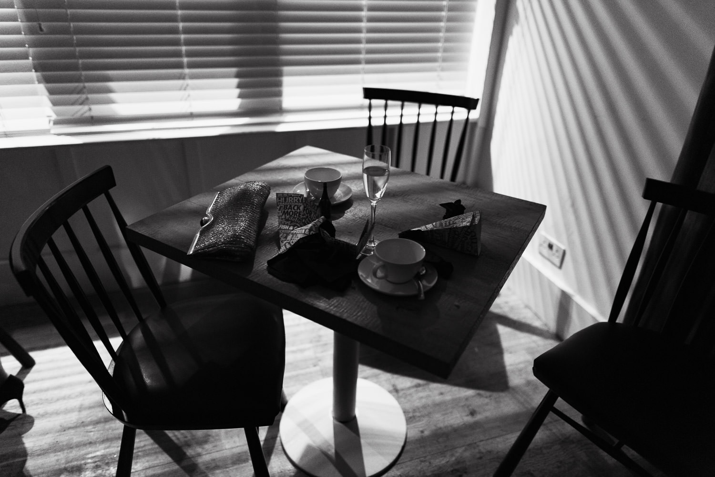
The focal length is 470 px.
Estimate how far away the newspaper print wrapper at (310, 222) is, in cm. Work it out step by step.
Edges: (279, 239), (339, 239)
Actual size ≈ 15.4 cm
Apparent size = 339 − 279 = 60 px
Distance from the camera = focal length × actual size ÷ apparent size = 470 × 15.4 ÷ 60 = 120.6 cm
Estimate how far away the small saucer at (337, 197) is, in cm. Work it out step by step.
Edges: (292, 192), (352, 194)
Actual size ≈ 17.8 cm
Apparent size = √((352 − 292)² + (194 − 192)²) = 60 px
Distance from the camera = focal length × actual size ÷ apparent size = 470 × 17.8 ÷ 60 = 139.4 cm
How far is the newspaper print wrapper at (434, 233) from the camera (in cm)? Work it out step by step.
Edges: (398, 234), (479, 253)
Actual size ≈ 20.3 cm
Apparent size = √((479 − 398)² + (253 − 234)²) = 83 px
Distance from the camera = focal length × actual size ÷ apparent size = 470 × 20.3 ÷ 83 = 115.0 cm
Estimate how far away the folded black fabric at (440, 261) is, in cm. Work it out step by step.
Edges: (425, 248), (453, 270)
Actual size ≈ 8.1 cm
Apparent size = √((453 − 425)² + (270 − 248)²) = 36 px
Distance from the camera = focal length × actual size ÷ apparent size = 470 × 8.1 ÷ 36 = 105.8 cm
